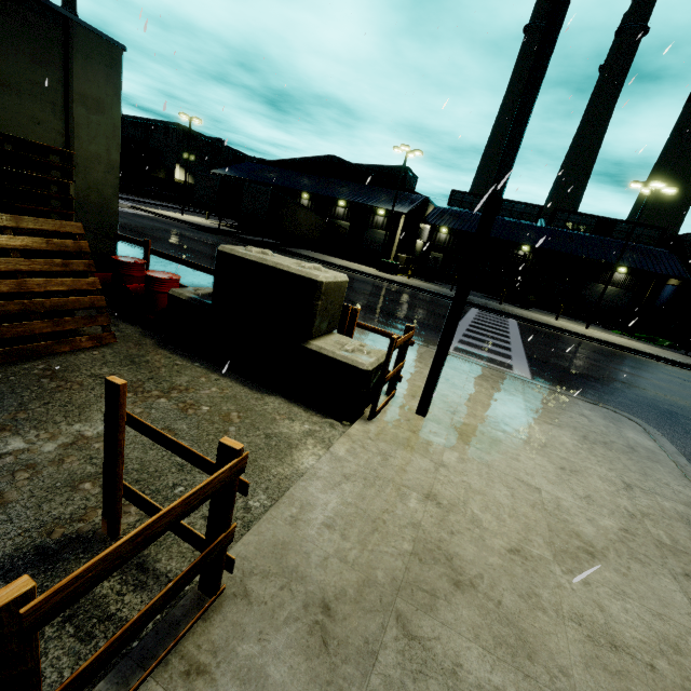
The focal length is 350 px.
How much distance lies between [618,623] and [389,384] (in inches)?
151

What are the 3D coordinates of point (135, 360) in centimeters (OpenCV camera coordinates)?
(-331, 23, 544)

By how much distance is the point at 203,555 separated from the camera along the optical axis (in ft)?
6.45

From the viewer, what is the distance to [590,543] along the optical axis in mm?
3688

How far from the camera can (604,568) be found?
11.1 feet

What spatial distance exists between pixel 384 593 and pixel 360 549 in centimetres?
39

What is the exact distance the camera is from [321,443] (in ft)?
14.8

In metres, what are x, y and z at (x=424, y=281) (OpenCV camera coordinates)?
(7.73, -6.26, 33.66)

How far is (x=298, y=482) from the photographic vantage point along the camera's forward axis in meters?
3.54

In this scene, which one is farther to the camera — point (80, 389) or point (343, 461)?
point (80, 389)

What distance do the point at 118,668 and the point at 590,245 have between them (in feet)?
141

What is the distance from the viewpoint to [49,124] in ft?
21.5

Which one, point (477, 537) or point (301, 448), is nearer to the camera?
point (477, 537)

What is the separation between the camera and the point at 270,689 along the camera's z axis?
1.94 meters

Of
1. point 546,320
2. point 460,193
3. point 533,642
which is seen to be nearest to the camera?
point 533,642

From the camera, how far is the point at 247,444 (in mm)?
4141

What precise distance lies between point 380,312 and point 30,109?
1118cm

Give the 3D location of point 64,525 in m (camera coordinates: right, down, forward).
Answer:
(-2.20, 1.40, 2.70)

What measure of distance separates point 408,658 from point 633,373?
56.9 feet

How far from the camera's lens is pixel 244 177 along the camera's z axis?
38406mm

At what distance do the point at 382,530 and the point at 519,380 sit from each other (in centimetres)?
700

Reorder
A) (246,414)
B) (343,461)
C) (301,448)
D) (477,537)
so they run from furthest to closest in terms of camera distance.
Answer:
(246,414) > (301,448) > (343,461) > (477,537)

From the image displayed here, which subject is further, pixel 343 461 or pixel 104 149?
pixel 104 149
